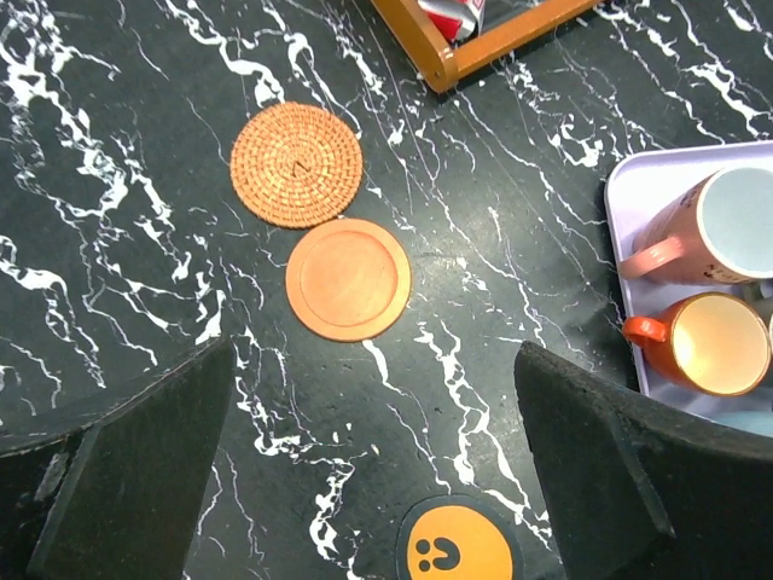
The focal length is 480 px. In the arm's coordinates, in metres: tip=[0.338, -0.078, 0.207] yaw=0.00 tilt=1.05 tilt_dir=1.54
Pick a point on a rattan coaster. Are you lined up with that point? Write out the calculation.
Rattan coaster: pixel (295, 164)
Where the gripper would land, going straight down: (362, 369)
Offset right in the picture ≈ -0.051 m
Offset up in the picture ≈ 0.149 m
Picture right, in the arm's axes = (cos(yaw), sin(yaw)) = (cos(0.00), sin(0.00)) = (1.000, 0.000)
Picture up, in the arm's axes = (-sin(yaw), cos(yaw)) = (0.000, 1.000)
Move = offset right × picture right + offset up × picture up = -0.051 × (1.000, 0.000) + 0.149 × (0.000, 1.000) = (-0.051, 0.149) m
Goal = tip + move = (0.338, -0.078) + (-0.051, 0.149) = (0.287, 0.071) m
Length of the move = √((-0.051)² + 0.149²) = 0.157 m
Lined up (within 0.02 m)? 0.157 ≥ 0.02, so no
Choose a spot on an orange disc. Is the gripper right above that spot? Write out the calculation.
Orange disc: pixel (348, 280)
Where the gripper would land, going straight down: (362, 369)
Offset right in the picture ≈ -0.011 m
Offset up in the picture ≈ 0.062 m
Picture right, in the arm's axes = (cos(yaw), sin(yaw)) = (cos(0.00), sin(0.00)) = (1.000, 0.000)
Picture up, in the arm's axes = (-sin(yaw), cos(yaw)) = (0.000, 1.000)
Move = offset right × picture right + offset up × picture up = -0.011 × (1.000, 0.000) + 0.062 × (0.000, 1.000) = (-0.011, 0.062) m
Goal = tip + move = (0.338, -0.078) + (-0.011, 0.062) = (0.327, -0.016) m
Length of the move = √((-0.011)² + 0.062²) = 0.063 m
Lined up (within 0.02 m)? 0.063 ≥ 0.02, so no
